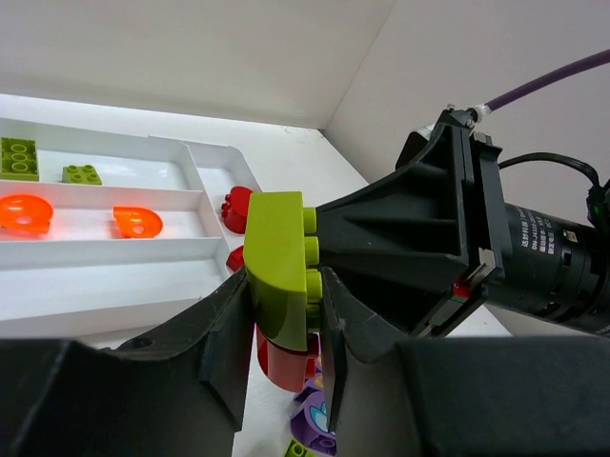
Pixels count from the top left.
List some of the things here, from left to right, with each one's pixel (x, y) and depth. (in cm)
- orange plastic toy piece: [30, 213]; 34.9 cm
- white compartment tray: [80, 277]; 34.5 cm
- orange plastic toy piece: [133, 222]; 39.6 cm
- red toy block: [234, 208]; 47.1 cm
- red toy block: [287, 369]; 14.0 cm
- red toy block: [459, 292]; 16.3 cm

